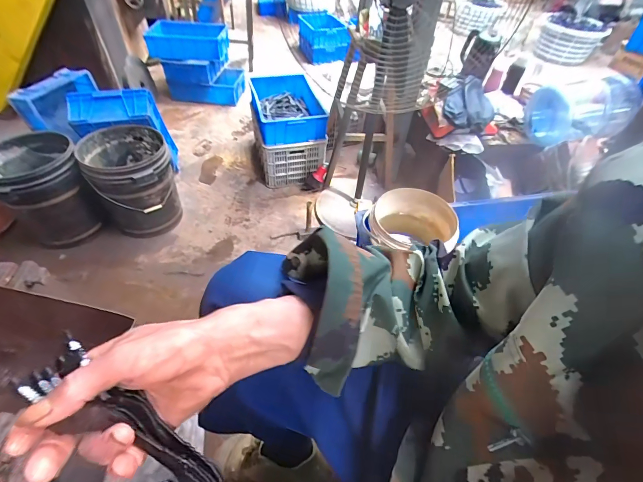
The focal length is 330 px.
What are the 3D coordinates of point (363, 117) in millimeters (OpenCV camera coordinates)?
(288, -842, 2278)

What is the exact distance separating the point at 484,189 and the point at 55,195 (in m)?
1.933

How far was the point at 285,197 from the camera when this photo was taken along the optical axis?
6.475 feet

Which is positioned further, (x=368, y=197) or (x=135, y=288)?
(x=368, y=197)

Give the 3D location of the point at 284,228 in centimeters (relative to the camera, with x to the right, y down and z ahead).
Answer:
(-20.2, -7.0, 180.2)

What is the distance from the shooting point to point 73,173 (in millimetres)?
1478

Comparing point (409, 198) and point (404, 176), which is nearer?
point (409, 198)

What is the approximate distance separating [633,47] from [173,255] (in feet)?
7.393

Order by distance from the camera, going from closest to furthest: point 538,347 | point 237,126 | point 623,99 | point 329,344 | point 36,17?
point 538,347
point 329,344
point 623,99
point 36,17
point 237,126

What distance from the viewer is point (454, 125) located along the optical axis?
1.527 metres

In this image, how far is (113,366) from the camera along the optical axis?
0.228 meters

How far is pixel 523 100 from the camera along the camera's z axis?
1795mm

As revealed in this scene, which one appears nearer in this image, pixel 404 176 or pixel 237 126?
pixel 404 176

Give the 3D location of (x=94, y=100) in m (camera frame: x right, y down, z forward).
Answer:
(-1.094, -0.678, 1.606)

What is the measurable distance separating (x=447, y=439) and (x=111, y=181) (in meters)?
1.617

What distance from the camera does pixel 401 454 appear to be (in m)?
0.302

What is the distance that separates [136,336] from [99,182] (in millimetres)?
1512

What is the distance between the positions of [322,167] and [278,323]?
1.859 m

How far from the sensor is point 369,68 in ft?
6.335

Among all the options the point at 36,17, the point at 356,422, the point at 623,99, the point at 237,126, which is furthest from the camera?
the point at 237,126

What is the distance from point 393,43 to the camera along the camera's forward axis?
4.195 feet

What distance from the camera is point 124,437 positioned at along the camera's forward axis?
21.3 cm

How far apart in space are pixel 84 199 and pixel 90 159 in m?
0.206
